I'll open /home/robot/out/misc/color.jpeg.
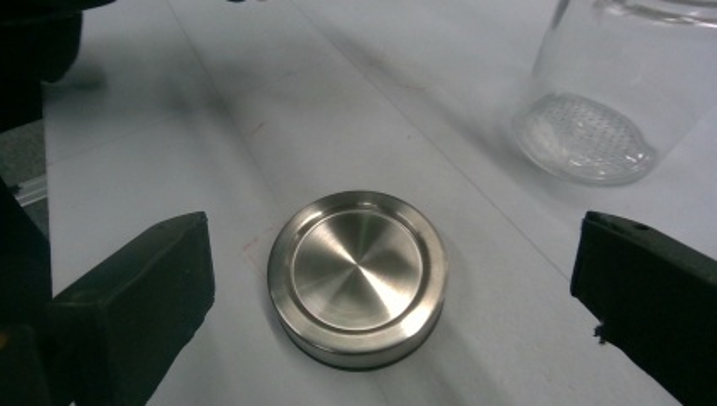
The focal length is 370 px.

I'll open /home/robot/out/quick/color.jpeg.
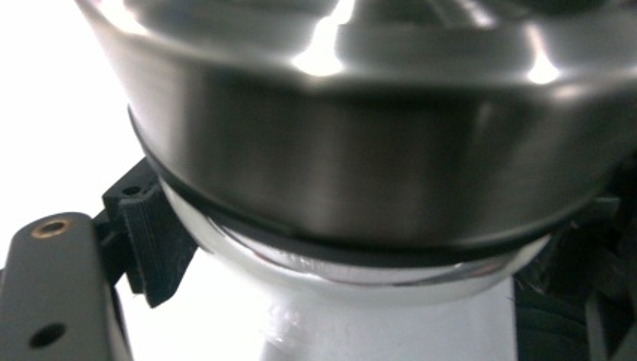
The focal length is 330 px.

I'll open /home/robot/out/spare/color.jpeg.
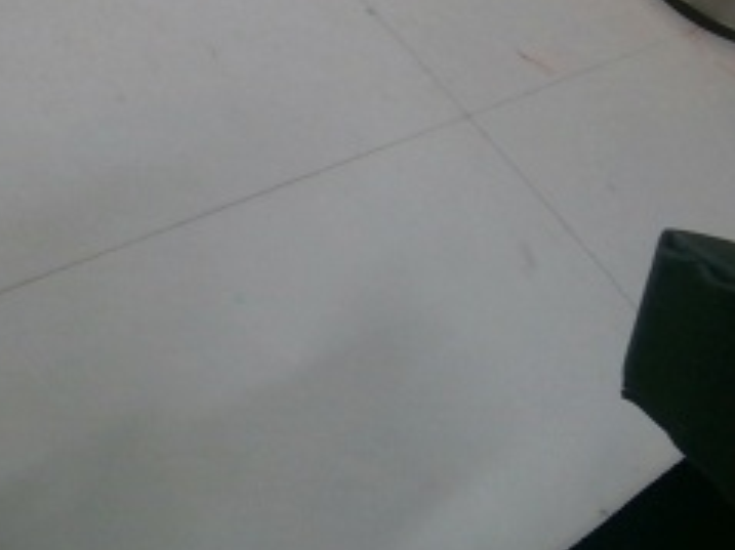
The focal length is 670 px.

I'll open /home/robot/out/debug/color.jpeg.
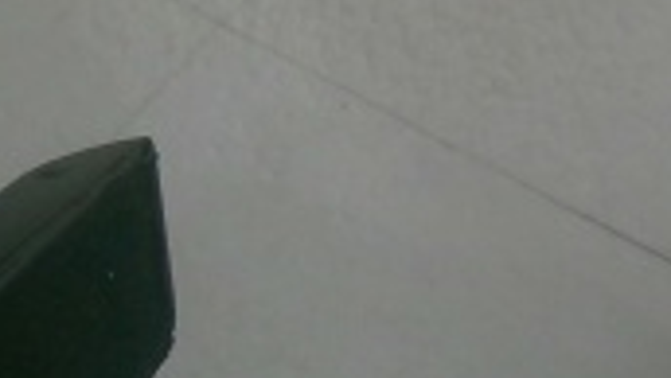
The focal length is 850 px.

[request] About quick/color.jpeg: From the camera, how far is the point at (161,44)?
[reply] 4.9 cm
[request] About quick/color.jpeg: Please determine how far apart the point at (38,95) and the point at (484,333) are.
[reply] 33.3 cm
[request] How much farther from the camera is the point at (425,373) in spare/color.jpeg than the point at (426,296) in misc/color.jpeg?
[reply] 2.2 cm
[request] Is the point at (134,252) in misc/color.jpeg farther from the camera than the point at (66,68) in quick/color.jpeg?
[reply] no
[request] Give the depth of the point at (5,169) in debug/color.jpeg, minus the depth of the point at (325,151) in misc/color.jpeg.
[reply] -3.7 cm
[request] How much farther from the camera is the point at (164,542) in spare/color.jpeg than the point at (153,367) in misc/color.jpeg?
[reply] 5.3 cm
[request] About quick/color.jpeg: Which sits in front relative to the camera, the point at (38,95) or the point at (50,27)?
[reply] the point at (38,95)
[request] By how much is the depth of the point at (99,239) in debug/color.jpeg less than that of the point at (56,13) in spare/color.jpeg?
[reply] 10.0 cm
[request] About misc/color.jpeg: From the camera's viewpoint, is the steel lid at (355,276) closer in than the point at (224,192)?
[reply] yes
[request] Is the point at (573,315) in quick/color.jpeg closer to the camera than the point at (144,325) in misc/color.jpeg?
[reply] no
